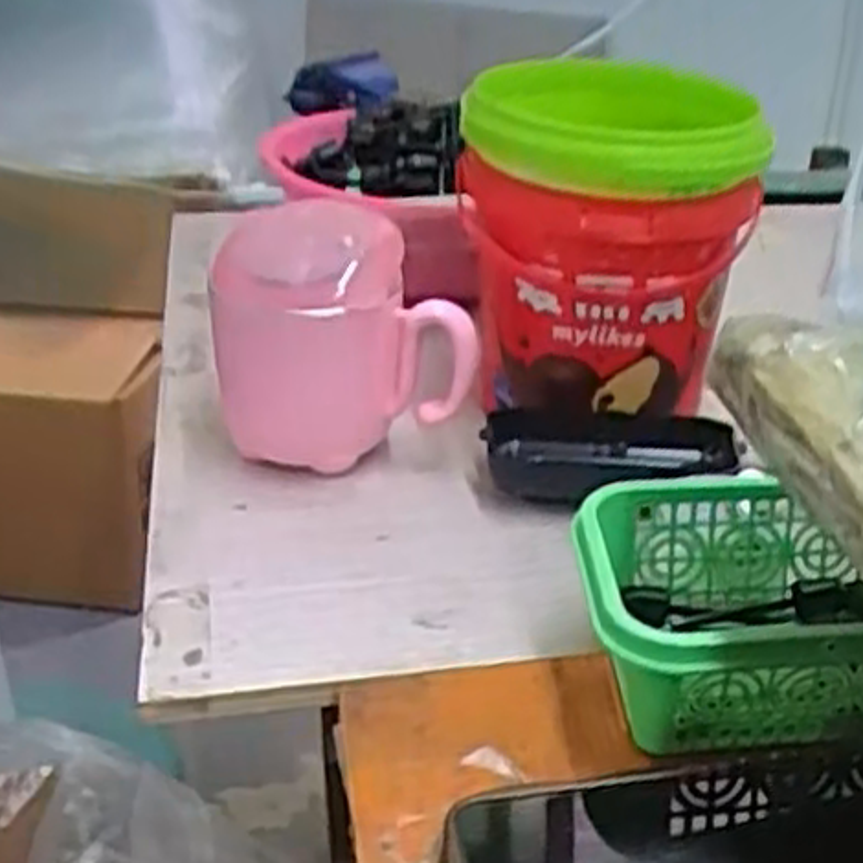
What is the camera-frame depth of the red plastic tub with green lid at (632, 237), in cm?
55.5
